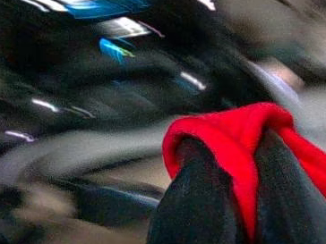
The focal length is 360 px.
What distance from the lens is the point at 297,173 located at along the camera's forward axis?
0.067 metres

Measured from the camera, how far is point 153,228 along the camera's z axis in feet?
0.213

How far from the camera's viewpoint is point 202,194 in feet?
0.208

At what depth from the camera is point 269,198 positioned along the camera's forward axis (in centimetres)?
6.3

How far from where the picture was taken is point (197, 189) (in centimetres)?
6.4

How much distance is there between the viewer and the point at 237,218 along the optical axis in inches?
2.43

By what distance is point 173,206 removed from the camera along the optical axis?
6.5 cm

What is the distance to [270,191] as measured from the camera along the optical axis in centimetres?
6.5

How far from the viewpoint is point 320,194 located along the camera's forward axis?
6.5 cm
